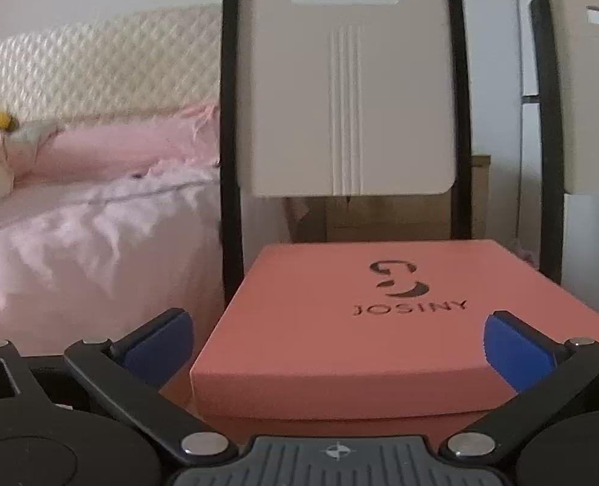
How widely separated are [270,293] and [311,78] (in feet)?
1.033

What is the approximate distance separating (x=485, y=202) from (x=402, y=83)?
59.5 centimetres

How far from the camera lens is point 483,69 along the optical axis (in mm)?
1345

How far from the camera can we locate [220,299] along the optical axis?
0.571m

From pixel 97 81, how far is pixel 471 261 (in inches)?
52.04

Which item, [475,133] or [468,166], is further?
[475,133]

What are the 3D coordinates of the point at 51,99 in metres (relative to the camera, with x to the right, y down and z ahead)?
(-0.866, -0.470, 1.341)

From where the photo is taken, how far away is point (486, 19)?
4.266 feet

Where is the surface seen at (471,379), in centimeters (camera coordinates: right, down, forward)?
(10.2, 8.4, 25.2)

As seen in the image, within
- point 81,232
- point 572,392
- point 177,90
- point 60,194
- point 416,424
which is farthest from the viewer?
point 177,90

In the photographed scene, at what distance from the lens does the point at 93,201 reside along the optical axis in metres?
0.614

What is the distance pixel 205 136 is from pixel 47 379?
1.005 meters

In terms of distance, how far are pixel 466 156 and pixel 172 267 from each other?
0.398m

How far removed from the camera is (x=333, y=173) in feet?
1.947

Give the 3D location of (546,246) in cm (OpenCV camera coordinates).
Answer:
(34.8, 1.0, 57.6)

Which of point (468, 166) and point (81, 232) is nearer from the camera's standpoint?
point (81, 232)

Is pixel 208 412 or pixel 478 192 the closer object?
pixel 208 412

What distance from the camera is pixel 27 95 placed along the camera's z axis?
1.347 meters

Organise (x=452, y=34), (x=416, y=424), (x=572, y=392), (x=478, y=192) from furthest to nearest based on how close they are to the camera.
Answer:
(x=478, y=192), (x=452, y=34), (x=416, y=424), (x=572, y=392)

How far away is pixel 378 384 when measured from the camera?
26.2 cm

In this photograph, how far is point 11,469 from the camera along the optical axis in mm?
51

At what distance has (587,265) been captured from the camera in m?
1.010

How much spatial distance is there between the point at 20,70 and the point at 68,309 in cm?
149.8
